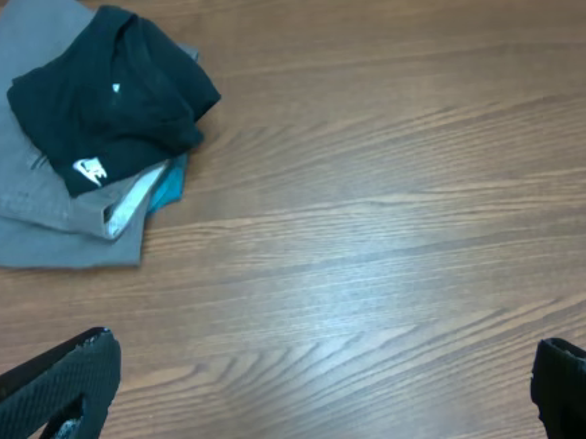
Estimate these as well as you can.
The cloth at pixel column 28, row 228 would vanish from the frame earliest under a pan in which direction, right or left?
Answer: Right
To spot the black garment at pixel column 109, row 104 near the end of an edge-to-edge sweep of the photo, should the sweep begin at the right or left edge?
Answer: Right
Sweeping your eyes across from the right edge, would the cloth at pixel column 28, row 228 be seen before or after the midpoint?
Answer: After
